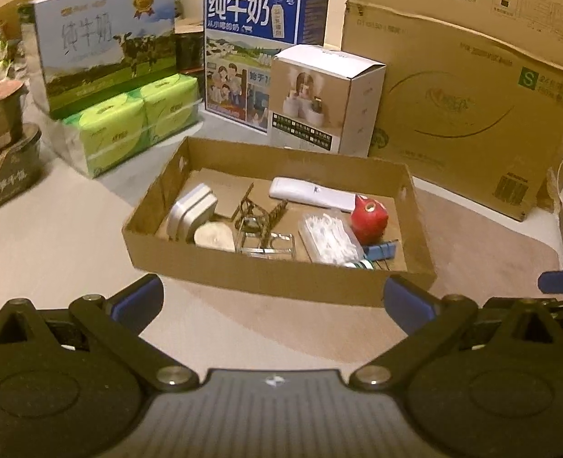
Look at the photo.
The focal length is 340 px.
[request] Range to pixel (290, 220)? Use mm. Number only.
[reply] 458
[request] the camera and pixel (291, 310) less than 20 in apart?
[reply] yes
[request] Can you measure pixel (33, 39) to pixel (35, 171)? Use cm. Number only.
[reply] 22.3
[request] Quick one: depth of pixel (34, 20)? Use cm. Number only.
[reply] 31.7
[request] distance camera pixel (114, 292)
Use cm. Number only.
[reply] 34.4
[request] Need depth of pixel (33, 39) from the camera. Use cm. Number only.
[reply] 34.7
